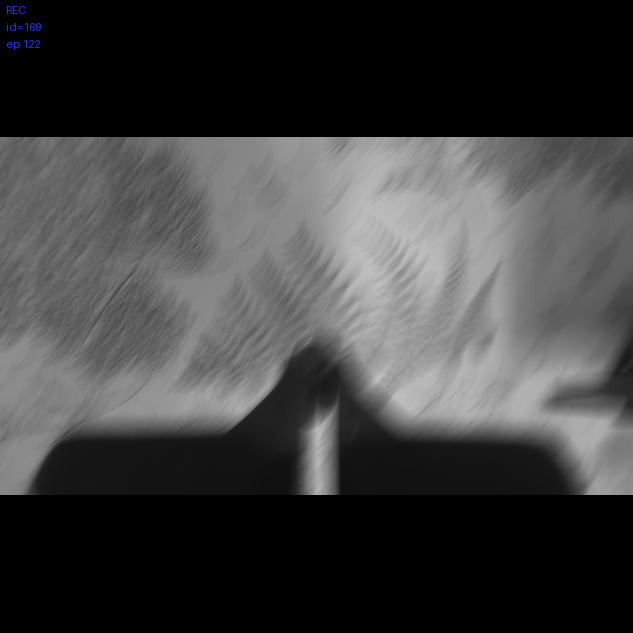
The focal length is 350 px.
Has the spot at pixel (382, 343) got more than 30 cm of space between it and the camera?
no

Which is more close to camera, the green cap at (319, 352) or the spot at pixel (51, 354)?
the green cap at (319, 352)

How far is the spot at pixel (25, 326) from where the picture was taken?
15.1 cm

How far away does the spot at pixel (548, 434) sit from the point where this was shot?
21.5 cm

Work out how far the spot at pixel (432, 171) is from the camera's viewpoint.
14.3 cm

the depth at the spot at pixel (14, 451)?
17.5 cm

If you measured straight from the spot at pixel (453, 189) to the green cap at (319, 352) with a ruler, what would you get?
9.0 cm

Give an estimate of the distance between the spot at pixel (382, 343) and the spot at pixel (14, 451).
18.7 cm

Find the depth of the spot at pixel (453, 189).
14.7 cm

